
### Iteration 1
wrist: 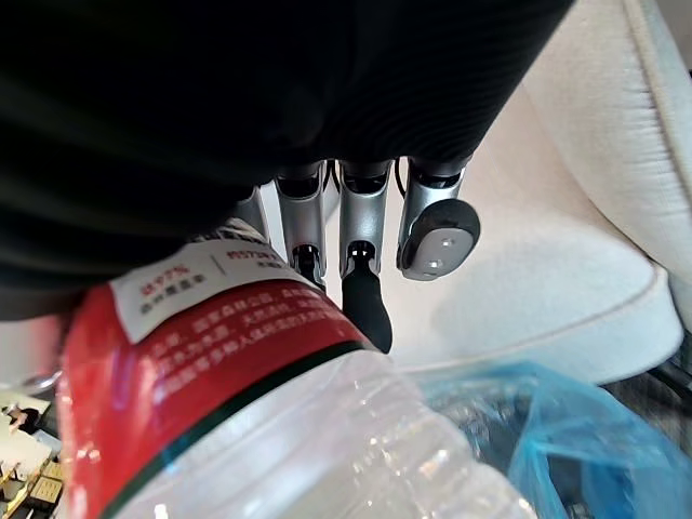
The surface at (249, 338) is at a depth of 61 mm.
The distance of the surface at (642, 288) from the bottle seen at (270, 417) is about 320 mm.

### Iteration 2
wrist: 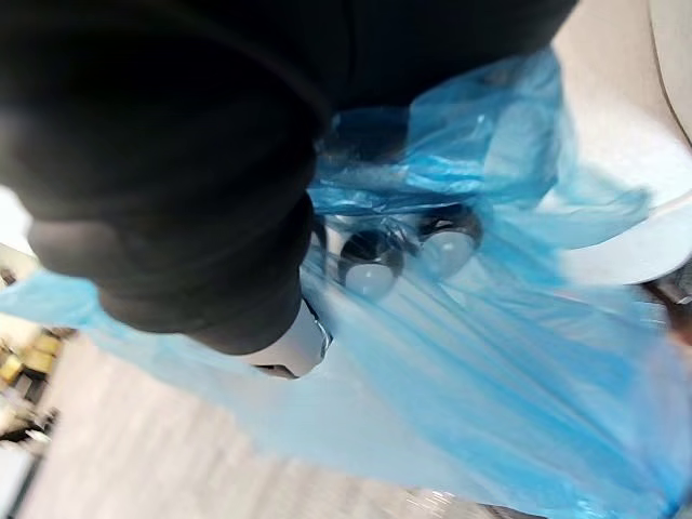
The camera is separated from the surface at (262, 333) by 103 mm.
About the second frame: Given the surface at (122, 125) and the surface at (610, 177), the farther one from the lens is the surface at (610, 177).
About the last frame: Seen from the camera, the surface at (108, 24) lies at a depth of 36 mm.
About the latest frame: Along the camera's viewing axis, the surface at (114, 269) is 61 mm out.
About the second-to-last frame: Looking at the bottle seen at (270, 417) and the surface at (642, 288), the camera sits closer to the bottle seen at (270, 417).
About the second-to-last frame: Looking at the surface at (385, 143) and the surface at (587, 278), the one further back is the surface at (587, 278).
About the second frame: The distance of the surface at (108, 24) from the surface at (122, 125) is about 11 mm.
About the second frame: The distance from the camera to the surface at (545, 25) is 82 mm.
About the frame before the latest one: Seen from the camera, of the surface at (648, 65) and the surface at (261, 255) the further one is the surface at (648, 65).
